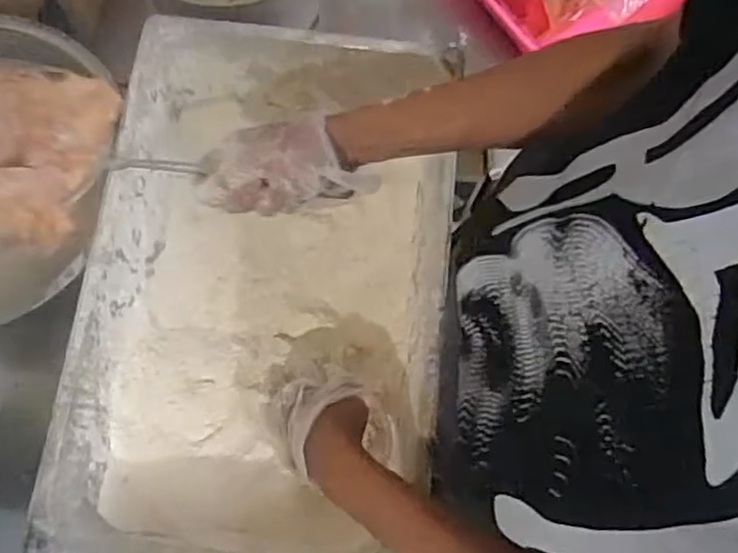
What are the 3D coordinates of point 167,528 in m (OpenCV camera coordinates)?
(-0.196, 0.246, 0.648)

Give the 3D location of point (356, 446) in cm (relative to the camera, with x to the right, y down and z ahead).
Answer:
(-1.1, 14.0, 55.8)

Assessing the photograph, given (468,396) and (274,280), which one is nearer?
(468,396)

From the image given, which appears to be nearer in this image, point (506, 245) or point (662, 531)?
point (662, 531)

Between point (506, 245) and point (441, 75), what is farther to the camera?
point (441, 75)

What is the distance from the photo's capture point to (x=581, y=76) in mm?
494

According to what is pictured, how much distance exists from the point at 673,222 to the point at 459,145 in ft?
0.911

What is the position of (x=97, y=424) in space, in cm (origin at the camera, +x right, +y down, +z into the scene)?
(-25.6, 13.9, 62.2)

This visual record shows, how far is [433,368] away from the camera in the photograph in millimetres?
597

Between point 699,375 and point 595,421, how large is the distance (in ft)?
0.236

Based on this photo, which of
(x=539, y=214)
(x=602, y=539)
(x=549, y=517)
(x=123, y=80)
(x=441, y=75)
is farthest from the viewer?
(x=123, y=80)

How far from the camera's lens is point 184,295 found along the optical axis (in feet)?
2.410

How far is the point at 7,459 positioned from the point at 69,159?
0.466 meters

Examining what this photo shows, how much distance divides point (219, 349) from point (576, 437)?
1.497 ft

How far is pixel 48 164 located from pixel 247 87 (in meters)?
0.252

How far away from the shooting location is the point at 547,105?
1.669ft

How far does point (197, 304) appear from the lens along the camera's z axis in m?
0.733

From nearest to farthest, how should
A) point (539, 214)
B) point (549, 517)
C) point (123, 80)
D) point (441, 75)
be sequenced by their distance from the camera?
point (549, 517), point (539, 214), point (441, 75), point (123, 80)

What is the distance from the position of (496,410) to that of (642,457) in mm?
115

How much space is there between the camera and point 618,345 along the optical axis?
321mm

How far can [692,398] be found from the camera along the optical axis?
276mm

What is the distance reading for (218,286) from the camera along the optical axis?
74.5cm

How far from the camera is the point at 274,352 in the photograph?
721mm
